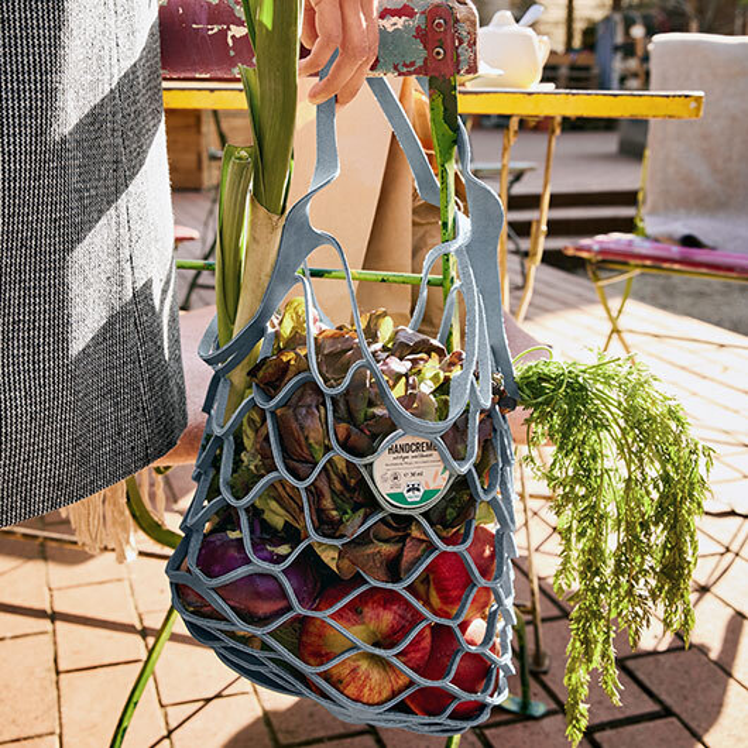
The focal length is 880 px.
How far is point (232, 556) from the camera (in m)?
0.78
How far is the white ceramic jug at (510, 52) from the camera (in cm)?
180.4
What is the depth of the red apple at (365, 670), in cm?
78.8
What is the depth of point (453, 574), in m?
0.79
